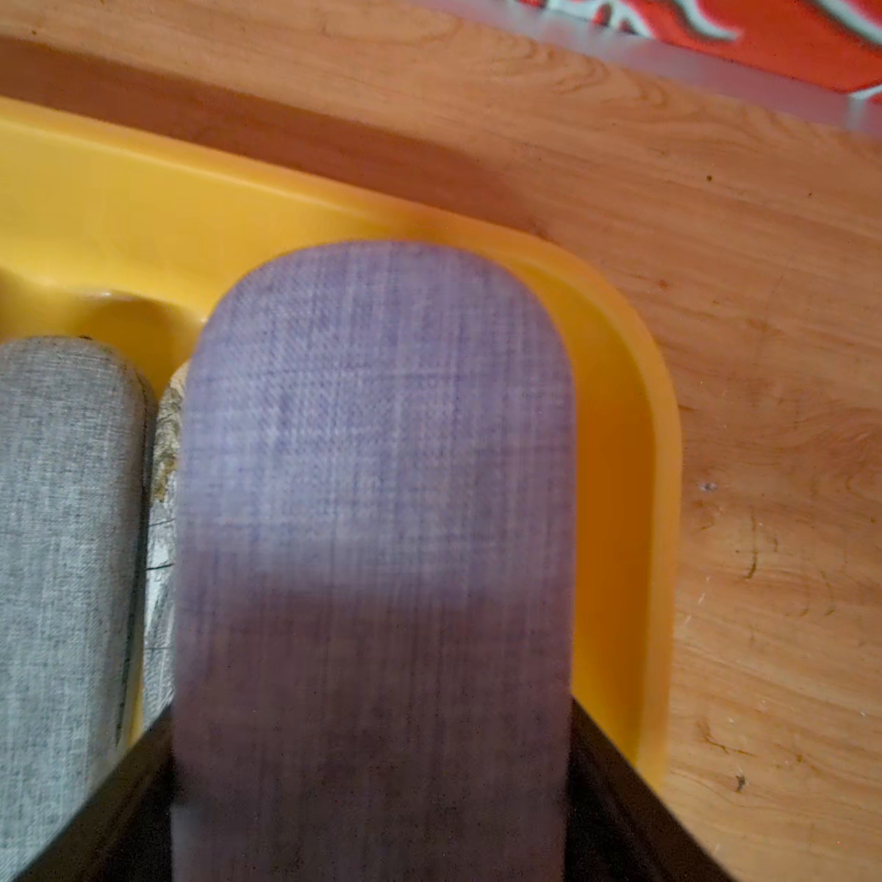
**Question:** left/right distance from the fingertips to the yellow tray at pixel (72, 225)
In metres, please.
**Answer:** Left: 0.103 m

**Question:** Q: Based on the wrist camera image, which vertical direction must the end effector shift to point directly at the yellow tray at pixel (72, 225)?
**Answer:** Up

